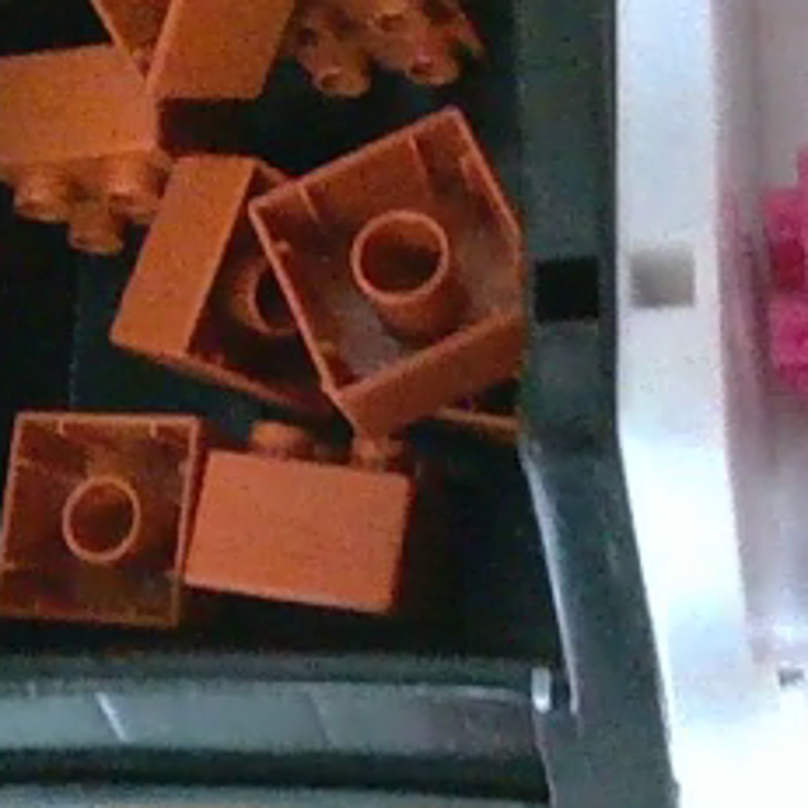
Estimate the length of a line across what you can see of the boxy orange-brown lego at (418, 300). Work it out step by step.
Physical span ≈ 3.6 cm
Opposite edges: (354, 153), (462, 400)
Span in the image = sqrt((462 - 354)^2 + (400 - 153)^2) = 270 px
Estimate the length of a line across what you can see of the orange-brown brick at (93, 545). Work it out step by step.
Physical span ≈ 3.0 cm
Opposite edges: (85, 619), (109, 417)
Span in the image = sqrt((109 - 85)^2 + (619 - 417)^2) = 203 px
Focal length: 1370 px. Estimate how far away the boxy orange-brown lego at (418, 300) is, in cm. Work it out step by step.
Depth = focal length * physical span / span in the image = 1370 * 3.6 / 270 = 18.3 cm
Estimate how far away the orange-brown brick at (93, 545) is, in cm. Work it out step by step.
Depth = focal length * physical span / span in the image = 1370 * 3.0 / 203 = 20.2 cm
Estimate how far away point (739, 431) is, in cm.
15.0
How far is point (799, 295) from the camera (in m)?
0.183
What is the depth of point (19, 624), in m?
0.210
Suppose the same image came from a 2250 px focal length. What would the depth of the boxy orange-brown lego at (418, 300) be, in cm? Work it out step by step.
Depth = focal length * physical span / span in the image = 2250 * 3.6 / 270 = 30.0 cm
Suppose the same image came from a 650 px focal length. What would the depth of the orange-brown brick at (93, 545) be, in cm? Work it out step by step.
Depth = focal length * physical span / span in the image = 650 * 3.0 / 203 = 9.6 cm
